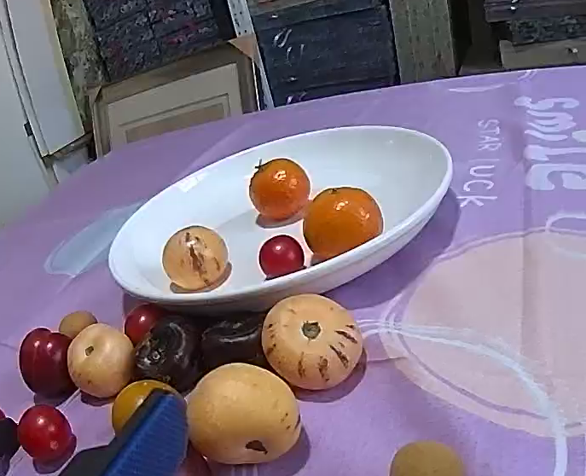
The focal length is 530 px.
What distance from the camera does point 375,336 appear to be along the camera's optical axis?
26.1 cm

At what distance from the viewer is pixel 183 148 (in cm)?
76.5

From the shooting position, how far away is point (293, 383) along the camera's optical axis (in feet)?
0.78

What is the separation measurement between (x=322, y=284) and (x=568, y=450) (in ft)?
0.51

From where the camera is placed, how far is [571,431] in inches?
6.91

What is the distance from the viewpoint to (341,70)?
1.48 meters

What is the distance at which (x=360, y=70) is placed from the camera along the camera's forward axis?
1457 millimetres

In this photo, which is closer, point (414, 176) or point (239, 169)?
point (414, 176)

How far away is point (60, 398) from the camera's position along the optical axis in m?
0.30

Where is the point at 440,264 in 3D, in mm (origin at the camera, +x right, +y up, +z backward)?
(89, -16, -308)

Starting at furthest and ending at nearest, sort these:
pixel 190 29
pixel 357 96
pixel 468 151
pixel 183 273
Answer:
pixel 190 29
pixel 357 96
pixel 468 151
pixel 183 273

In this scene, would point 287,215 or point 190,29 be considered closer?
point 287,215

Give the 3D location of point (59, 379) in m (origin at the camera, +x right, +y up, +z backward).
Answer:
(-0.147, -0.083, -0.292)

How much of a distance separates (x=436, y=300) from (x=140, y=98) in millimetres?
1540

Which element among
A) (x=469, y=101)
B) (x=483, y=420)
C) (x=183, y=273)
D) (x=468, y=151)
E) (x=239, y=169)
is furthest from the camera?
(x=469, y=101)

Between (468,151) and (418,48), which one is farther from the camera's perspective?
(418,48)

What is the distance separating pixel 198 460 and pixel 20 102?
1.68 metres

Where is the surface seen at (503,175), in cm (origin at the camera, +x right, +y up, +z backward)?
(16.5, 5.1, -38.8)

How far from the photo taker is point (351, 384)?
0.24 m

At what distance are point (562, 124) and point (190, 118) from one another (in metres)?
1.29

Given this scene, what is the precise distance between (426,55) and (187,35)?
0.79 metres

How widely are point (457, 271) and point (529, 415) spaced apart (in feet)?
0.39

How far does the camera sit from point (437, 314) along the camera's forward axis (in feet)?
0.88
